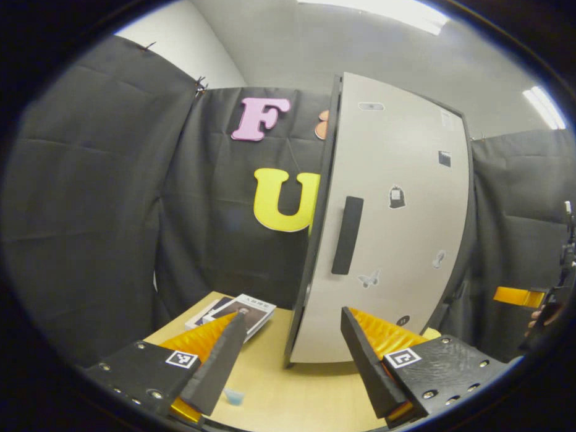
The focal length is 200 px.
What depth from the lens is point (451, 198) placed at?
0.377 metres

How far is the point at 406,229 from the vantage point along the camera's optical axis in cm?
39.2

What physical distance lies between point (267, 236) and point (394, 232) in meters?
0.655

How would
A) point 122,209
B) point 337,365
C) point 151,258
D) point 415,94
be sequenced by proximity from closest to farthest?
point 415,94 < point 337,365 < point 122,209 < point 151,258

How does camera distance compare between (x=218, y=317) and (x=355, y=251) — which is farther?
(x=218, y=317)

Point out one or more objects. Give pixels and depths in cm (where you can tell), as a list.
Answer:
- wooden table (269, 387)
- grey cabinet (392, 239): 39.6 cm
- dark handle (347, 235): 38.0 cm

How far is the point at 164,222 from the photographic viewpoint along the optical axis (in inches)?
37.39

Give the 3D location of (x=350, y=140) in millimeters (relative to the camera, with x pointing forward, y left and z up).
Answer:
(394, -137, 191)

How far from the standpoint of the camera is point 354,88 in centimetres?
38.6

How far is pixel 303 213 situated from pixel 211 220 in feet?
1.543

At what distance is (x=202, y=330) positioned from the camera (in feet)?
0.338

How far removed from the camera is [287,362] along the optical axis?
52.5 centimetres

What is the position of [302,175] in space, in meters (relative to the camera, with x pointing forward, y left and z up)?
(0.946, -0.071, 0.227)

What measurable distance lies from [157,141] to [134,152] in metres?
0.170

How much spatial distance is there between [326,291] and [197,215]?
81.4 centimetres

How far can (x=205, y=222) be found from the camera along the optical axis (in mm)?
975

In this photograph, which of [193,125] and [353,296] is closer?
[353,296]

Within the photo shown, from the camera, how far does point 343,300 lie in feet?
1.346
